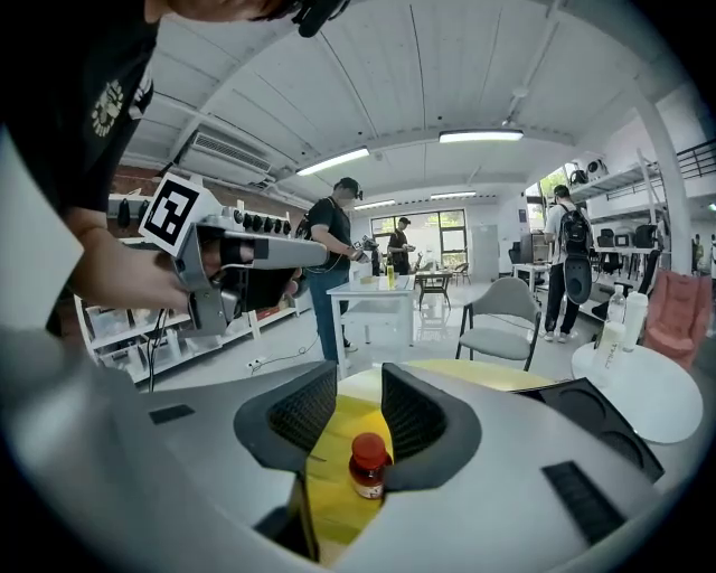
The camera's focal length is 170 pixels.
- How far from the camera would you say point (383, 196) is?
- 4.36 metres
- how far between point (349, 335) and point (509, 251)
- 3.36 metres
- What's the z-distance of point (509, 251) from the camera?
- 2.64 metres
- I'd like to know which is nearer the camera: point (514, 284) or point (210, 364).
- point (514, 284)
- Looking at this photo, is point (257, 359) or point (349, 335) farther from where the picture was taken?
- point (349, 335)
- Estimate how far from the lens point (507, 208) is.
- 3.95 metres
